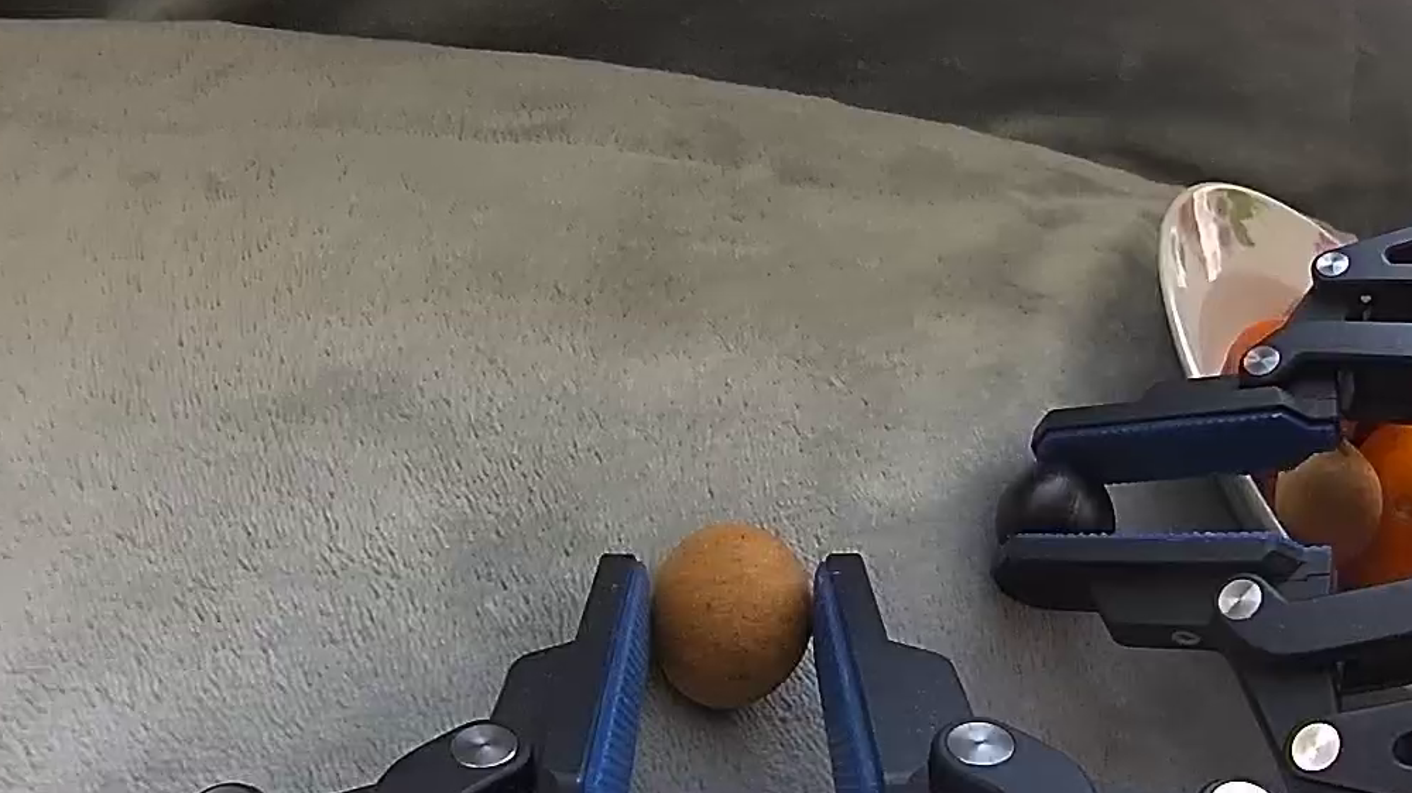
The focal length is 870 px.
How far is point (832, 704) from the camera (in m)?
0.096
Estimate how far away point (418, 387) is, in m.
0.140
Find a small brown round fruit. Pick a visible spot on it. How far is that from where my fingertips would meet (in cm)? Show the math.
Where the fingertips would meet: pixel (729, 581), depth ≈ 13.1 cm
Small brown round fruit: pixel (729, 587), depth ≈ 12.0 cm
Ahead = object depth - fingertip depth = 12.0 - 13.1 = -1.1 cm
Right of the fingertips ≈ 0.0 cm
Down from the fingertips ≈ -0.2 cm
Total distance = √(ahead² + right² + down²) = √((-1.1)² + 0.0² + (-0.2)²) = 1.1 cm
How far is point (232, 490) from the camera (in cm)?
11.6
